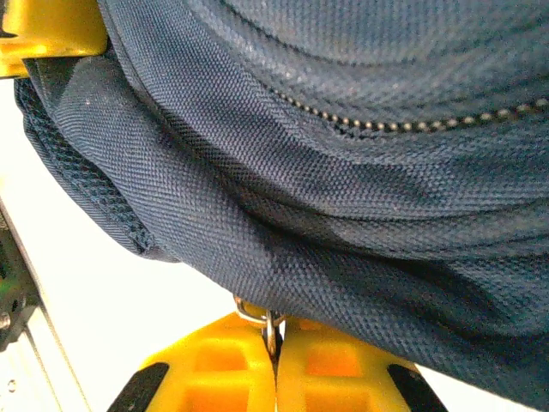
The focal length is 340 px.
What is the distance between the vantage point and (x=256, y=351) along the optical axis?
0.067m

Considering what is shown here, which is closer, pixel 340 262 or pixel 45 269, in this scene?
pixel 340 262

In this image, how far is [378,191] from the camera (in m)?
0.062

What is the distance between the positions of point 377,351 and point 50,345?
272 millimetres

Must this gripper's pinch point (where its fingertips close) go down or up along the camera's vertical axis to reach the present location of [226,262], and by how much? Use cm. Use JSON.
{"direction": "up", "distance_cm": 2.2}

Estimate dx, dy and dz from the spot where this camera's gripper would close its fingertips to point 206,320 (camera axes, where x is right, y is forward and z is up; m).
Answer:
(-0.036, 0.081, -0.026)

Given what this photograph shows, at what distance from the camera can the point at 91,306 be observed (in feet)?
0.747

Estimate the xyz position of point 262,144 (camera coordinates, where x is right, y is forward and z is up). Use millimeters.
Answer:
(-2, 69, 12)

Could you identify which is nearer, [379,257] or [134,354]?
[379,257]

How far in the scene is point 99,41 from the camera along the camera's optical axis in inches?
4.69

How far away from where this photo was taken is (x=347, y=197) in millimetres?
64

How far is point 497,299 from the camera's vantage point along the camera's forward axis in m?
0.061

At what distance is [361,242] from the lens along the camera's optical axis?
2.54 inches

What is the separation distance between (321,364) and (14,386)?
0.315 metres

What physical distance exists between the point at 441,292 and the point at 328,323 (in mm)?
22

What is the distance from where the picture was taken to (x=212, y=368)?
7.0cm

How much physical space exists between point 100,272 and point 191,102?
19.1 centimetres

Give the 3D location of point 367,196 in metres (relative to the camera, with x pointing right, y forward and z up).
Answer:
(0.018, 0.062, 0.002)

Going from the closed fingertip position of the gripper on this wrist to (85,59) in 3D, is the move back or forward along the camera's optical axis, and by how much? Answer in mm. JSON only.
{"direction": "forward", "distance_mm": 23}

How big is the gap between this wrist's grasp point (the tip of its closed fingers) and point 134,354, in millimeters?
149

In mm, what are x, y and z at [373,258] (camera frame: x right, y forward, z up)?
(20, 66, -11)

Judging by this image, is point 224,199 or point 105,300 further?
point 105,300

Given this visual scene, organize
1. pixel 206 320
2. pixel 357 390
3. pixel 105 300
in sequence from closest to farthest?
pixel 357 390, pixel 206 320, pixel 105 300

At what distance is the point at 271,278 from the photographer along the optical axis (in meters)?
0.065

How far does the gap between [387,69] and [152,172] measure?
52mm

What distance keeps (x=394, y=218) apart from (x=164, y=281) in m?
0.161

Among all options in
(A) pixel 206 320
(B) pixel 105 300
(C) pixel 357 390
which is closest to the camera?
(C) pixel 357 390
